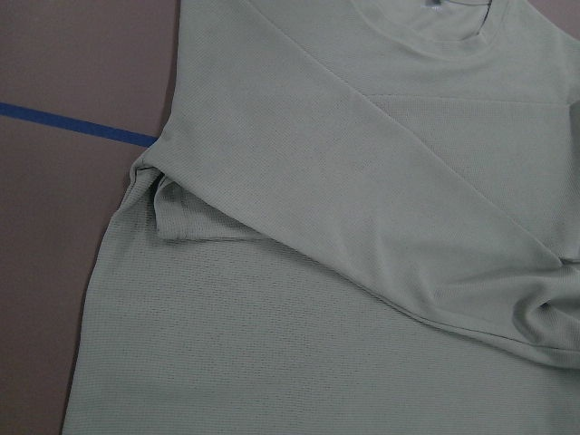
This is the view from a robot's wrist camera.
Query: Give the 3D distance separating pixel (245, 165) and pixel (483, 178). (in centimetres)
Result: 23.9 centimetres.
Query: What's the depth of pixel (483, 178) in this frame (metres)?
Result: 0.418 metres.
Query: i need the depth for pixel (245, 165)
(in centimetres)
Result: 35.3 centimetres.
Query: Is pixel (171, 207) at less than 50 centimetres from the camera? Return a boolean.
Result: True
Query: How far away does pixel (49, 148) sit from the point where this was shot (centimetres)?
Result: 32.1 centimetres.
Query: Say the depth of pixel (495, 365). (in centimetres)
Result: 38.4 centimetres.
